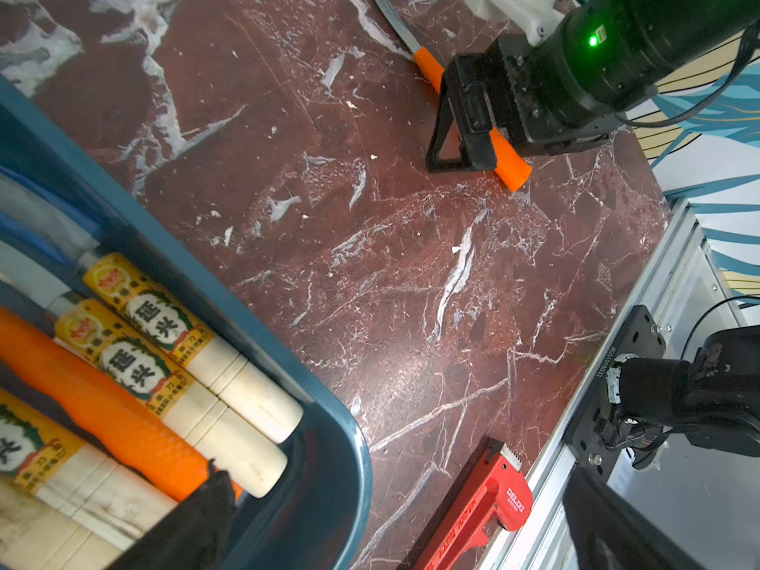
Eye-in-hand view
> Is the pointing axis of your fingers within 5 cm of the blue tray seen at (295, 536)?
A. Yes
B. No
B
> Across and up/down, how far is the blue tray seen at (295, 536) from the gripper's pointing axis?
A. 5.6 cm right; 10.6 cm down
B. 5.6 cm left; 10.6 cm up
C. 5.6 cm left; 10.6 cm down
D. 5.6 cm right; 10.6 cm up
C
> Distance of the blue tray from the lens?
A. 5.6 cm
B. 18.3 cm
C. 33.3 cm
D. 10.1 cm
B
